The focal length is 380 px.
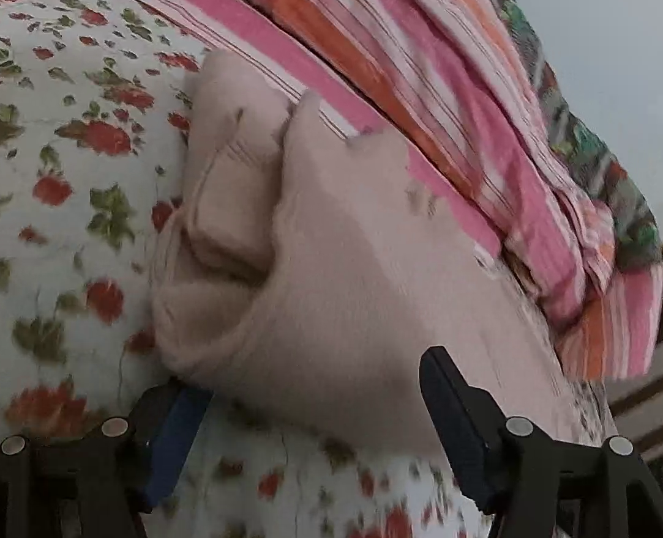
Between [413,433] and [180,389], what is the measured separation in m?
0.094

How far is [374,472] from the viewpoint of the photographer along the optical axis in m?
0.139

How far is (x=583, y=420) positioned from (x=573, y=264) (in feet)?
0.962

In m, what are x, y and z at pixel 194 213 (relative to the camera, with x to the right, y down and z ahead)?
(-0.046, -0.019, 0.121)

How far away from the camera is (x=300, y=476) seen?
0.114 meters

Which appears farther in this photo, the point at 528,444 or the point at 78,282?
the point at 78,282

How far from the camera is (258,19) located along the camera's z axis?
29.0 centimetres

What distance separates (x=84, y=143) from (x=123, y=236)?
0.044 metres

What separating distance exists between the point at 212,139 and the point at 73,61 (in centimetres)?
8.7

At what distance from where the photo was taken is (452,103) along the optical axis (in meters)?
0.370

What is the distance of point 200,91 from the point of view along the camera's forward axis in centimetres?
16.5

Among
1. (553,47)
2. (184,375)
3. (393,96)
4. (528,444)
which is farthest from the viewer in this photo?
(553,47)

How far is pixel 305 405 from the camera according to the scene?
11.3 centimetres

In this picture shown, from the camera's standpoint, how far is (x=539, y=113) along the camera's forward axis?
1.558 feet

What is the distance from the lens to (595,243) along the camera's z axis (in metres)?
0.548

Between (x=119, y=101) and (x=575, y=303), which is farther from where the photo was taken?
(x=575, y=303)

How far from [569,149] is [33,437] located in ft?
2.517

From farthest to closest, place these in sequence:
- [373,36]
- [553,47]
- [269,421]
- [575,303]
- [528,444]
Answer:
[575,303], [553,47], [373,36], [269,421], [528,444]

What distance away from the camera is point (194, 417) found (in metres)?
0.091

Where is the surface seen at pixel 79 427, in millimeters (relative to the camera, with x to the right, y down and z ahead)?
(-63, 41, 73)

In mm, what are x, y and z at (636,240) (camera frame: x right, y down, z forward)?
(646, -53, 599)

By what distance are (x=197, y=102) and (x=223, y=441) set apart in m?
0.149

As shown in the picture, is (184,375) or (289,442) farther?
(289,442)
